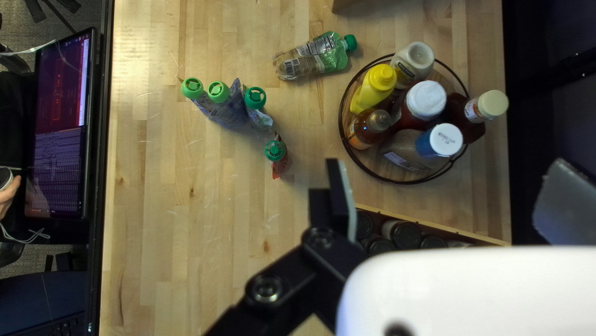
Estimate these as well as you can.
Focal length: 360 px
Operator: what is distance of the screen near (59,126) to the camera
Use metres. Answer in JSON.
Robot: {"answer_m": 0.711}
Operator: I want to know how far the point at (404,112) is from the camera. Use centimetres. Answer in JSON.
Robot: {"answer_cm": 54.4}
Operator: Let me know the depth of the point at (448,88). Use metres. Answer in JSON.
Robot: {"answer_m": 0.672}
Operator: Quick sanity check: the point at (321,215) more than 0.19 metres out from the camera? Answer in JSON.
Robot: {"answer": false}
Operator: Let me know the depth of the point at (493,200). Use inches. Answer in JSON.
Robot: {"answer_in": 26.7}
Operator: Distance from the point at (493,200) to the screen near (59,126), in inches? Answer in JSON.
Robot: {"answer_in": 33.8}
